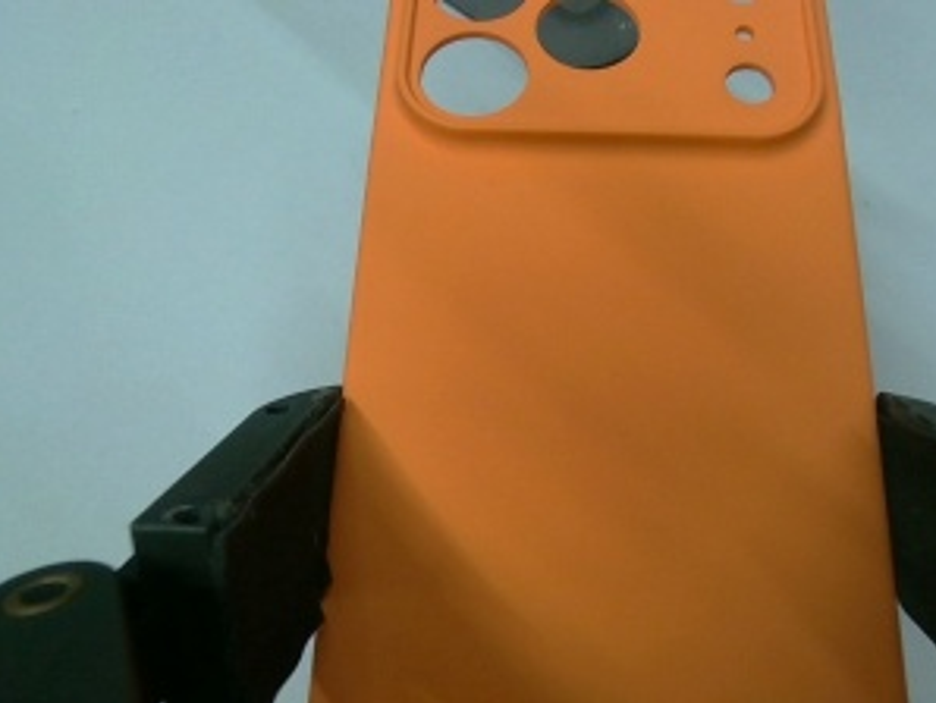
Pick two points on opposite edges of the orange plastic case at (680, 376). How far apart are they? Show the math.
Real span: about 6.4 cm
Edge pixels: (347, 376), (868, 376)
Span in pixels = 868 - 347 = 521 px
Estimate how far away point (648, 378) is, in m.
0.083
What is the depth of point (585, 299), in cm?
8.6
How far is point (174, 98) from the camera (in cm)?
20.1
